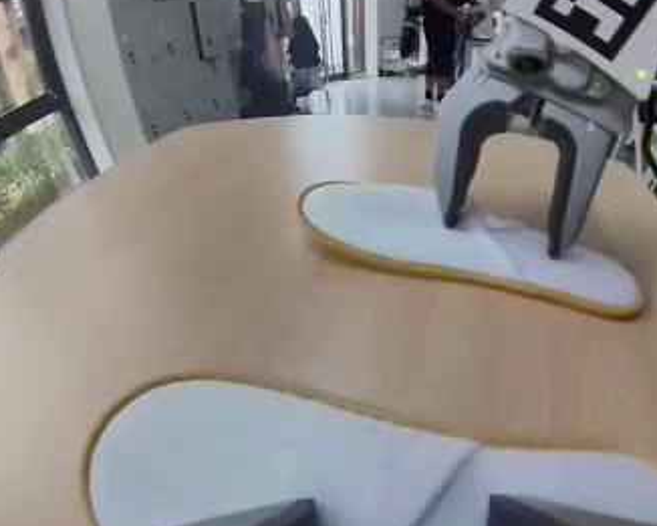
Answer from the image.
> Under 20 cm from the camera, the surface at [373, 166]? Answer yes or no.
no
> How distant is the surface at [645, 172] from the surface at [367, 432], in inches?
approx. 90.8 in
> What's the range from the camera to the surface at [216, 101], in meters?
approx. 2.228 m
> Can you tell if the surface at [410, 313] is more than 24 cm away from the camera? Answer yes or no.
no
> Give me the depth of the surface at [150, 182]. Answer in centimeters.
approx. 48.6 cm
